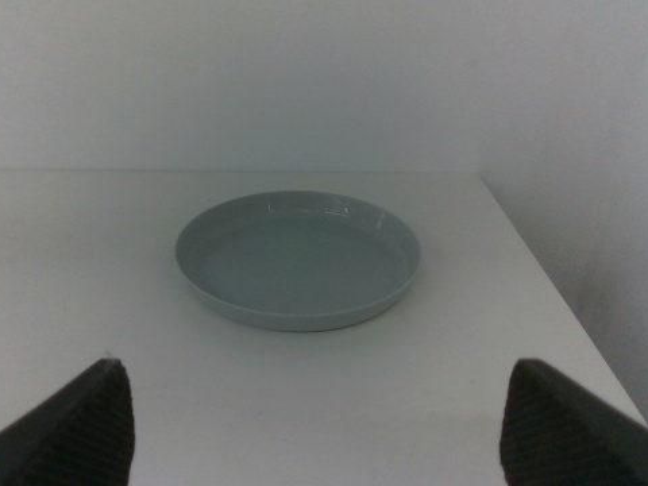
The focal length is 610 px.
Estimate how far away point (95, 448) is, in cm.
9.8
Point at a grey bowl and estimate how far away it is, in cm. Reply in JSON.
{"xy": [300, 258], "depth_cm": 48.4}
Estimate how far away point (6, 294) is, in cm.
43.2
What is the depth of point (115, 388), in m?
0.106
